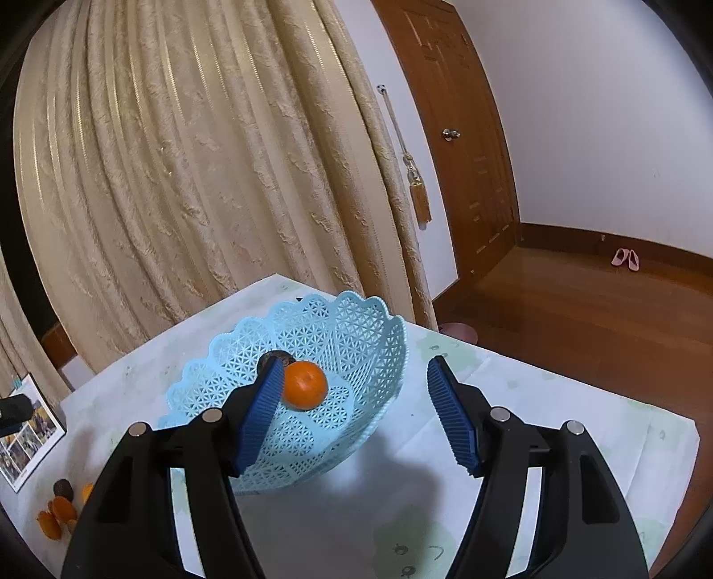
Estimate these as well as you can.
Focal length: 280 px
[request] Depth check: which is nearer the camera, the point at (568, 227) or the point at (272, 447)?
[reply] the point at (272, 447)
[request] Distance of the point at (404, 247) relative to the point at (295, 93) in mm?
[reply] 660 mm
[request] What's the distance from my viewpoint to the point at (233, 231) in mm?
[reply] 748 mm
